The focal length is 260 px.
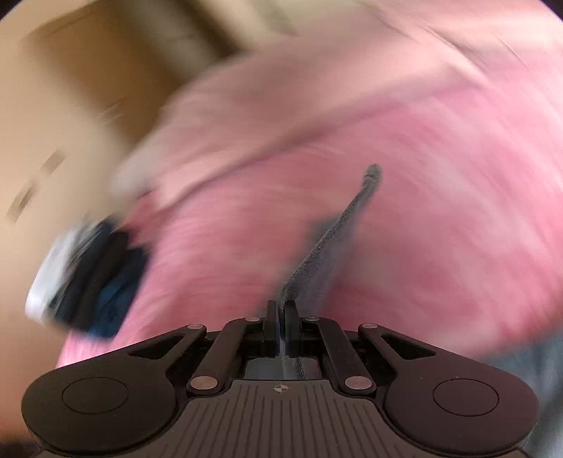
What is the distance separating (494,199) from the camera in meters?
0.17

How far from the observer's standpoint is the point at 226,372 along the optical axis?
6.2 centimetres

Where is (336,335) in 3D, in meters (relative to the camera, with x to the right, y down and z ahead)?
(0.018, 0.031, 0.084)

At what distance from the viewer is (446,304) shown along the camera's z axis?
0.15 m

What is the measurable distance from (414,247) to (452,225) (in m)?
0.04

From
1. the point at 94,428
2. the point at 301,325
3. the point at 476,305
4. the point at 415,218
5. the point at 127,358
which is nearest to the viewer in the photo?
the point at 94,428

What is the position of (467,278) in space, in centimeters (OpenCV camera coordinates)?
(13.5, 2.4, 15.5)

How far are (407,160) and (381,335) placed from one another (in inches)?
8.90

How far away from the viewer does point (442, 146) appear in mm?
231

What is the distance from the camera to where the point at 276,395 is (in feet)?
0.18

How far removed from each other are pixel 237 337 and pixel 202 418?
0.04 metres

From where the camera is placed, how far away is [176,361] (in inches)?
2.61

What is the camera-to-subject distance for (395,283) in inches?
7.27

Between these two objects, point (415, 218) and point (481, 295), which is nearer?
point (481, 295)

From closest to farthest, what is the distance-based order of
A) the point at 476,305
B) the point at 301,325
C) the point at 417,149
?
the point at 301,325 → the point at 476,305 → the point at 417,149

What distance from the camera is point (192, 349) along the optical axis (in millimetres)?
78

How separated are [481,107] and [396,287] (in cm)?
26.1

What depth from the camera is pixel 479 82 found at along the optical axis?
23.6 cm

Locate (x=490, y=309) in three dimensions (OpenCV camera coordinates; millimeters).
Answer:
(140, 43, 131)

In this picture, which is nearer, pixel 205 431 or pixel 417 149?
pixel 205 431

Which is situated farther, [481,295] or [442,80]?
[442,80]
